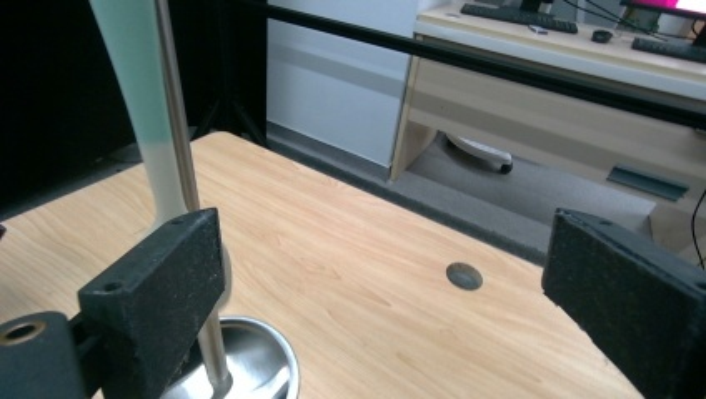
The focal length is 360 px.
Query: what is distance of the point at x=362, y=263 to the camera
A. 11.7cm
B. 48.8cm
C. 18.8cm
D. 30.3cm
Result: B. 48.8cm
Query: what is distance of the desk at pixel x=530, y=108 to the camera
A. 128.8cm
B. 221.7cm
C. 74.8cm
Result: A. 128.8cm
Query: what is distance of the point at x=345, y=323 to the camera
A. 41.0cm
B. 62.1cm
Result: A. 41.0cm
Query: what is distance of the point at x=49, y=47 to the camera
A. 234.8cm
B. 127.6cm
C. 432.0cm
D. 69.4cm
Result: B. 127.6cm
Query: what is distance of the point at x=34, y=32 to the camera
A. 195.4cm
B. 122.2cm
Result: B. 122.2cm
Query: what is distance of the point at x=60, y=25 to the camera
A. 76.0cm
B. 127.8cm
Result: B. 127.8cm
